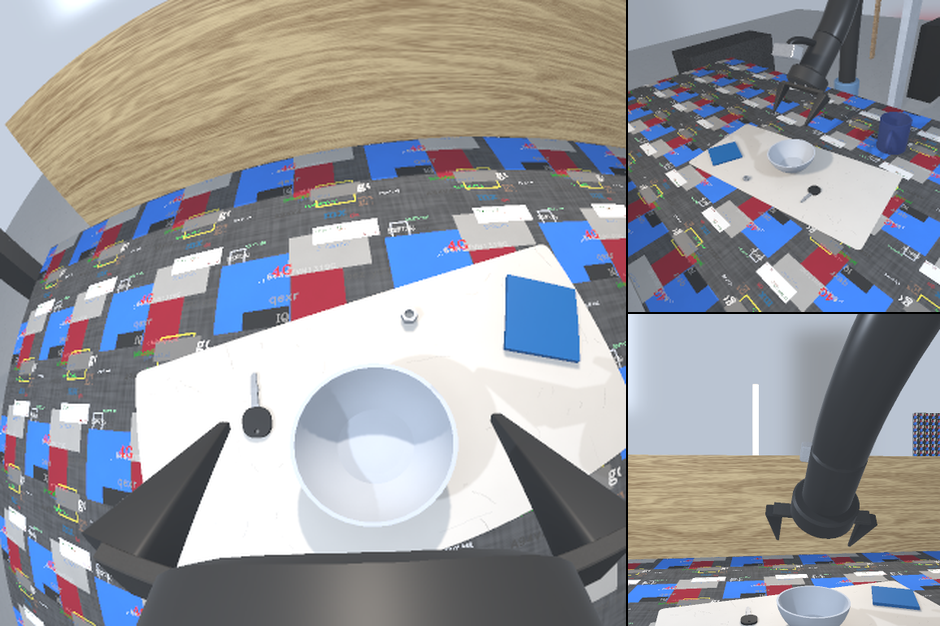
Q: So which is further, the bowl located at (373, 445) or the nut located at (412, 311)? Reply in plain English.
A: The nut.
Q: Can you measure the surface at (67, 234) to the bowl located at (373, 445)? Reply in plain English.
A: I'd say 257.9 centimetres.
Q: Has the surface at (396, 527) got more than 37 centimetres of space between it and the camera? (yes/no)
A: no
